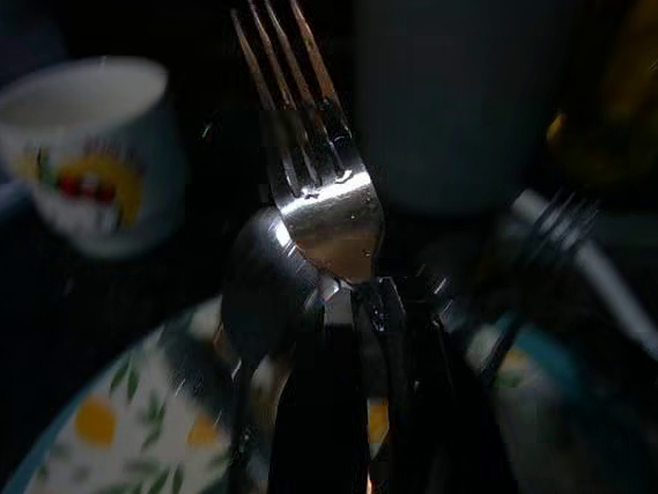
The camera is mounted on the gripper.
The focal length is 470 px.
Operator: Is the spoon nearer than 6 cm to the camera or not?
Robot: No.
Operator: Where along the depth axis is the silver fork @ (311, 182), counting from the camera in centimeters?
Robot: 12.4
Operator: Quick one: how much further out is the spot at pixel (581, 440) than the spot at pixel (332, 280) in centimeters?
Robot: 3.8
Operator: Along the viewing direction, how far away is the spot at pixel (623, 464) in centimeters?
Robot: 14.7
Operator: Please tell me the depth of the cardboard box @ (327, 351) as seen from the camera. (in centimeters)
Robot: Can't see any cardboard box.
